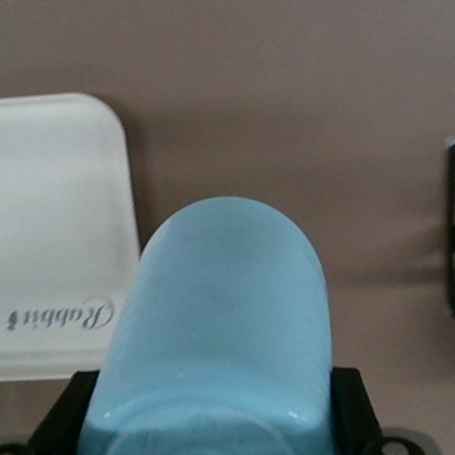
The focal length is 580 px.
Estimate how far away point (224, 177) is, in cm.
41.5
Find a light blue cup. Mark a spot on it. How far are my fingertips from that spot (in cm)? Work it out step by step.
Where the fingertips would meet: pixel (217, 394), depth ≈ 16.4 cm
Light blue cup: pixel (208, 430), depth ≈ 11.5 cm
Ahead = object depth - fingertip depth = 11.5 - 16.4 = -4.9 cm
Right of the fingertips ≈ 0.1 cm
Down from the fingertips ≈ -1.1 cm
Distance = √(ahead² + right² + down²) = √((-4.9)² + 0.1² + (-1.1)²) = 5.0 cm
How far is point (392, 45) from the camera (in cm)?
38.8
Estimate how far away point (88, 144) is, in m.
0.411
